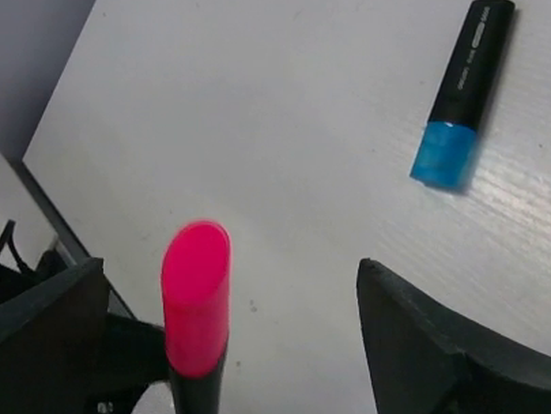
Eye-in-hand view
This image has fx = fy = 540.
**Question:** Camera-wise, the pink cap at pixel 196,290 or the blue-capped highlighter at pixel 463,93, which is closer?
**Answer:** the pink cap

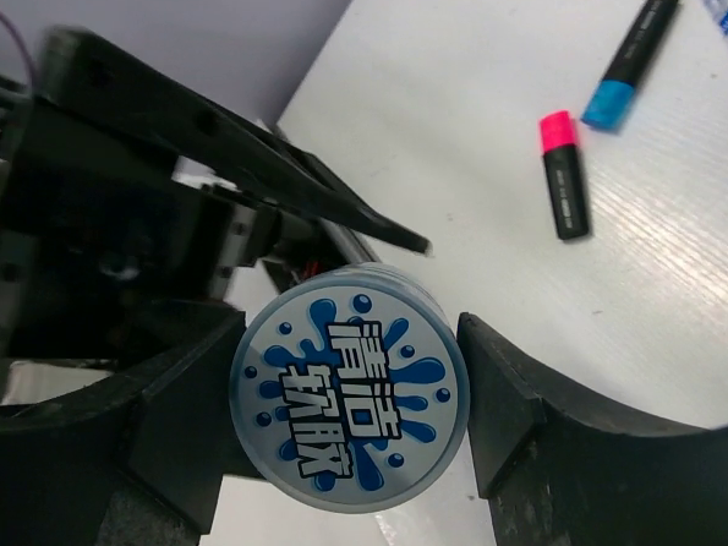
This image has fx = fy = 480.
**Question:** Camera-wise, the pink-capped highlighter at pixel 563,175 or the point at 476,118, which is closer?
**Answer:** the pink-capped highlighter at pixel 563,175

